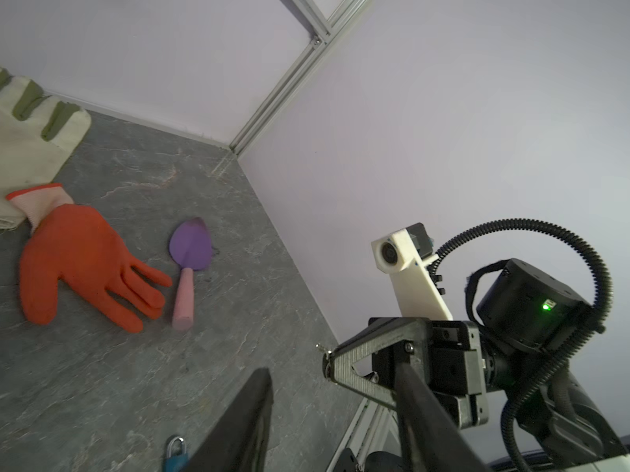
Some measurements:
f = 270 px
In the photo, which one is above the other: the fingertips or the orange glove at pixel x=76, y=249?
the orange glove at pixel x=76, y=249
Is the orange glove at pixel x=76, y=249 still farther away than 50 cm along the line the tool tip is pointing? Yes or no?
no
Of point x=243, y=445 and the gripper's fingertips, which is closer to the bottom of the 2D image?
point x=243, y=445
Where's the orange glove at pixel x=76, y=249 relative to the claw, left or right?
left
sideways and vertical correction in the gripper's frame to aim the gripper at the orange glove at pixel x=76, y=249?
30.3 cm left / 7.4 cm down
